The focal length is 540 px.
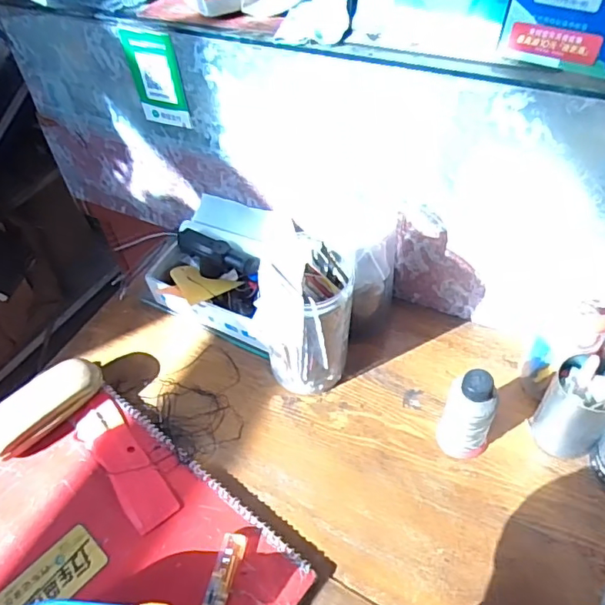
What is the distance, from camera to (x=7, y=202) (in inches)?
52.88

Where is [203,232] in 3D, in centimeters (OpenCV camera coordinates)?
(-13.7, -9.7, 74.6)

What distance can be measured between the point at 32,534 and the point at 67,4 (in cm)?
64.3

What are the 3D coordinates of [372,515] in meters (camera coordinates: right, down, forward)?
(0.075, 0.227, 0.574)

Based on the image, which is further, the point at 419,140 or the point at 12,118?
the point at 12,118

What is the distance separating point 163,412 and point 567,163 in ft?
1.733

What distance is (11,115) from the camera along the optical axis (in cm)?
143.0

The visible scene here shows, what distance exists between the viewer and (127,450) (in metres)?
0.620

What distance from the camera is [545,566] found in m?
0.529

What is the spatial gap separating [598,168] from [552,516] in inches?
13.87

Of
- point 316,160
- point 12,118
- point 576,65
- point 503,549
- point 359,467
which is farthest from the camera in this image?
point 12,118

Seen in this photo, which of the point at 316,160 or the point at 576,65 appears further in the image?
the point at 316,160

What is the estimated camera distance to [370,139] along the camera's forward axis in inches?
23.95

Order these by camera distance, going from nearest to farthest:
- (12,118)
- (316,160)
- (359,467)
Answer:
1. (359,467)
2. (316,160)
3. (12,118)

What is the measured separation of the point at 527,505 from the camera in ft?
1.857

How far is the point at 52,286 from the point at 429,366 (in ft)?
4.188

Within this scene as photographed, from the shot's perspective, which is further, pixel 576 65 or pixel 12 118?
pixel 12 118

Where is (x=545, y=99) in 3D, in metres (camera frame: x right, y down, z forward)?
(0.222, -0.186, 0.493)

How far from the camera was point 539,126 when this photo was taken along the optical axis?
511 mm

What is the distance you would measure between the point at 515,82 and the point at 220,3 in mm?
340

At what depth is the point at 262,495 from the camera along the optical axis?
595 mm

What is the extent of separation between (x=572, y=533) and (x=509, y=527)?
0.198ft

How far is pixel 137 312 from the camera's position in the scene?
30.69 inches
